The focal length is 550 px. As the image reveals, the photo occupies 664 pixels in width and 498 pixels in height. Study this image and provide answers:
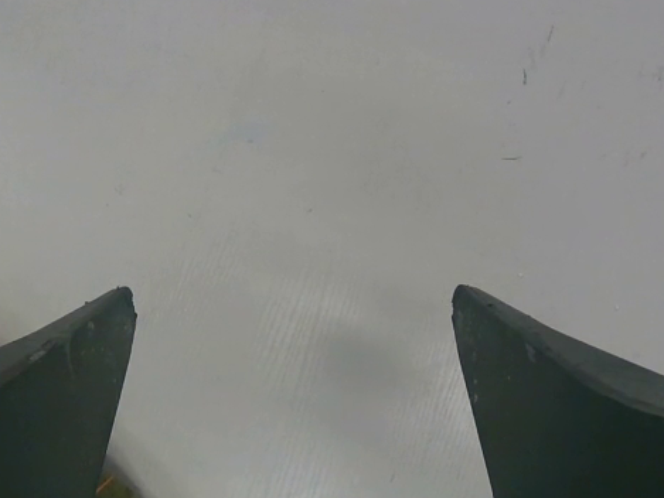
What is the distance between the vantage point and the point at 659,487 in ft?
0.22

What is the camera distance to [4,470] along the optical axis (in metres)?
0.08

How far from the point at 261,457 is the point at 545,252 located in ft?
0.85

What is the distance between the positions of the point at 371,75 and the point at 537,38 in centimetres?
13.4

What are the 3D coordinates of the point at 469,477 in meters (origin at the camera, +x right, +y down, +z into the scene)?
(0.096, 0.160, 0.397)

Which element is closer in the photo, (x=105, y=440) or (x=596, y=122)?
(x=105, y=440)

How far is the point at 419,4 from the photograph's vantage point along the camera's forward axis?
45.8 cm

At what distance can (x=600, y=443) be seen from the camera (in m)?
0.08

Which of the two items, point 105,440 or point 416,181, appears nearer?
point 105,440

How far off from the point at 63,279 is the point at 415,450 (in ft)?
1.01

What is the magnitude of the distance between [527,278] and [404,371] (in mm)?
114

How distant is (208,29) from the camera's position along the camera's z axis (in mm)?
470

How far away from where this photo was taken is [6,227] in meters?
0.46

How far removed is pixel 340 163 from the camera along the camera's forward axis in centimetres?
44.2

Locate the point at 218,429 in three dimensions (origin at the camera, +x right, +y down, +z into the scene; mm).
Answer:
(-86, 136, 416)

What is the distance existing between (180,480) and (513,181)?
33.9 centimetres

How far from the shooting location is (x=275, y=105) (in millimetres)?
454

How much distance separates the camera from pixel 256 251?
435 millimetres

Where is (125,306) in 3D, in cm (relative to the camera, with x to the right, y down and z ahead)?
(-5.3, 1.5, 13.9)

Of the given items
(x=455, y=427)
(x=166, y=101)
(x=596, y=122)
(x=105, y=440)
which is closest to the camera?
(x=105, y=440)

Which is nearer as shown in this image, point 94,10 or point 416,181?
point 416,181

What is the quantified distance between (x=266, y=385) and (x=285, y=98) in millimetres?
232

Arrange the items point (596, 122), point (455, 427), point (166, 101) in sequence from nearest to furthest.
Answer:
point (455, 427) < point (596, 122) < point (166, 101)
